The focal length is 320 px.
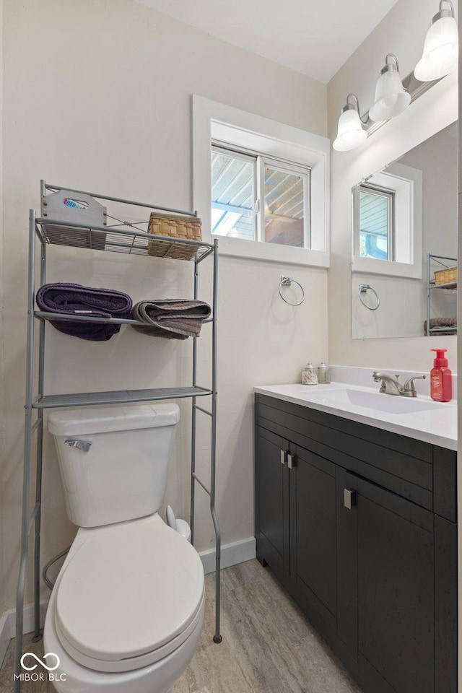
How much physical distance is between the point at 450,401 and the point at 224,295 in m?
1.04

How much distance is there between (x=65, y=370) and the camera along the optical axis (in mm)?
1301

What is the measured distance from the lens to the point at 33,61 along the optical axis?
1270 mm

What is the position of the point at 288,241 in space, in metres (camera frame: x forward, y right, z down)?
(1.99, 0.35, -0.65)

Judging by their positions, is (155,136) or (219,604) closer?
(219,604)

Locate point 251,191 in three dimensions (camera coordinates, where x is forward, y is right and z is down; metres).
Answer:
(1.89, 0.12, -0.90)

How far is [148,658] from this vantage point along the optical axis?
0.68 m

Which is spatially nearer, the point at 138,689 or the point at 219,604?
the point at 138,689

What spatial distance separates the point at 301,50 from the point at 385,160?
80 cm

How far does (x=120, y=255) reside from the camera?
1395 mm

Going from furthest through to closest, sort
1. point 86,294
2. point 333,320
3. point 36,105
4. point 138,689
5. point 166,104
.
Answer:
point 333,320
point 166,104
point 36,105
point 86,294
point 138,689

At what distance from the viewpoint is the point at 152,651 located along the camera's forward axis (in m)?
0.69

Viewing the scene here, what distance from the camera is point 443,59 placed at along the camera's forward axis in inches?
45.9

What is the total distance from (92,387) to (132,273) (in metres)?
0.52

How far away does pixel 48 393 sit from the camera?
1.28 metres

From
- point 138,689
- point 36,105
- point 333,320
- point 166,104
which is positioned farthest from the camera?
point 333,320

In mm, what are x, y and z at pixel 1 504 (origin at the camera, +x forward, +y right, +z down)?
(1211, -861, 593)

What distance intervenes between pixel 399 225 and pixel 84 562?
174cm

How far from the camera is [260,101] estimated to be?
1725mm

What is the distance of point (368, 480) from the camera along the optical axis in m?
0.94

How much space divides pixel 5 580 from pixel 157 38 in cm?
235

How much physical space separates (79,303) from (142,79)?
1133 mm

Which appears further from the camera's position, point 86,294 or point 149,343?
point 149,343
